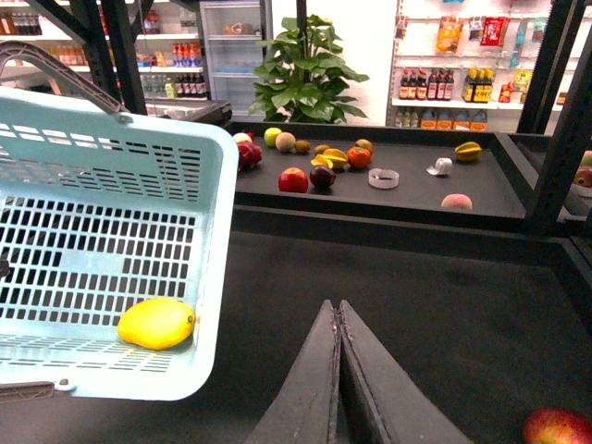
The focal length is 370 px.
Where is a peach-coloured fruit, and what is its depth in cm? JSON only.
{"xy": [457, 200], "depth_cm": 102.1}
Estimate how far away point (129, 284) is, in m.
0.535
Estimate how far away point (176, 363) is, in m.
0.412
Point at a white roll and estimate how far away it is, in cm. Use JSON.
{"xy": [382, 178], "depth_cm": 123.4}
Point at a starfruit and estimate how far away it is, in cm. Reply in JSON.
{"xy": [468, 150], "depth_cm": 135.7}
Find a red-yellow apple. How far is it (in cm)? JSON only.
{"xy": [557, 427], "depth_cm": 44.3}
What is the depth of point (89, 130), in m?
0.401
